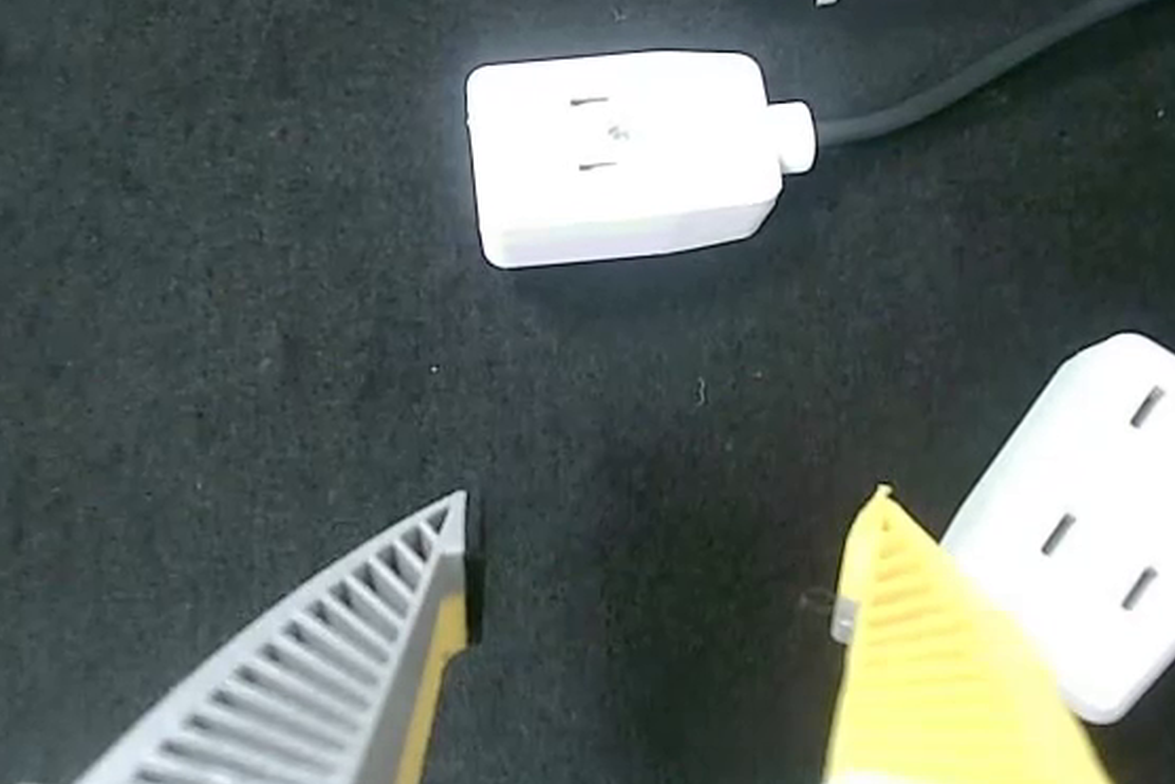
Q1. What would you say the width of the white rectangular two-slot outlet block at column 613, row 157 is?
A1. My estimate is 33 millimetres.

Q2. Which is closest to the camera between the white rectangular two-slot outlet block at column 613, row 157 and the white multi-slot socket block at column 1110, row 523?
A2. The nearer one is the white multi-slot socket block.

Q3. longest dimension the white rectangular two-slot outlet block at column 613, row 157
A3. Maybe 56 millimetres.

